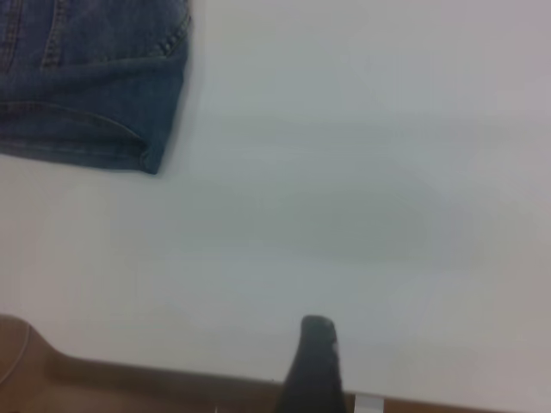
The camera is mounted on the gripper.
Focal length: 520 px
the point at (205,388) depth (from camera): 39.4 centimetres
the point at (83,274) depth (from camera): 43.5 centimetres
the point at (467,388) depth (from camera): 37.5 centimetres
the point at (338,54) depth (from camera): 48.3 centimetres
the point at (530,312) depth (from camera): 38.6 centimetres
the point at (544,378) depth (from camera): 37.2 centimetres
